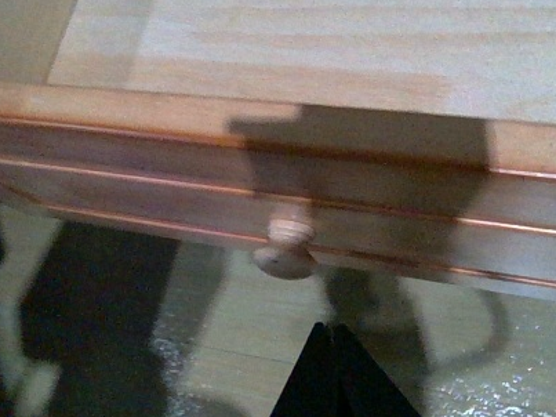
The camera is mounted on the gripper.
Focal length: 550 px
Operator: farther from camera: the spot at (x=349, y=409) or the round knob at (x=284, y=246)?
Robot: The round knob at (x=284, y=246)
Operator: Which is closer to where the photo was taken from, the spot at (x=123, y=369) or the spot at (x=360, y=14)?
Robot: The spot at (x=360, y=14)
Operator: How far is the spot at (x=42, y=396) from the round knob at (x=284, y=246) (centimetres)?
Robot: 50.9 cm
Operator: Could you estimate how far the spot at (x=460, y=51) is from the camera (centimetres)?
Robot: 25.9 cm
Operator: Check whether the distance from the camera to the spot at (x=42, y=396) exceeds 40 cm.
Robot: Yes
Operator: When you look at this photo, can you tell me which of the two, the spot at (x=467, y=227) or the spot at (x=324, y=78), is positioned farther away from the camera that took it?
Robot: The spot at (x=324, y=78)
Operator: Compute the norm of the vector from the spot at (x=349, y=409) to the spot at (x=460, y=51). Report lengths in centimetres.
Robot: 22.2 cm
